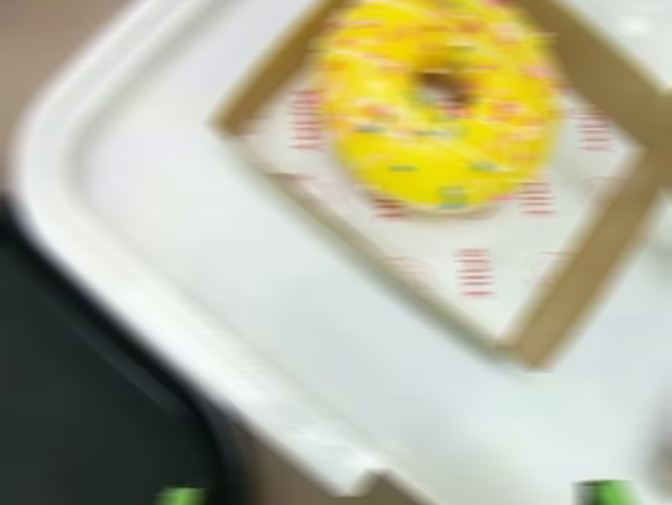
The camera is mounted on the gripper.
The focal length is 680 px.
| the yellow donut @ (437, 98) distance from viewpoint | 251 millimeters |
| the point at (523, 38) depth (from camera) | 243 millimeters |
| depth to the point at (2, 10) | 274 millimeters |
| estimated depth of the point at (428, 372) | 247 millimeters |
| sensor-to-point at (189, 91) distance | 260 millimeters |
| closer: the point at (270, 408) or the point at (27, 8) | the point at (270, 408) |
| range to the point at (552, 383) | 249 millimeters |
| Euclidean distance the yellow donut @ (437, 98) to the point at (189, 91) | 96 millimeters |
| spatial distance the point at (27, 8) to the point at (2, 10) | 13 millimeters |
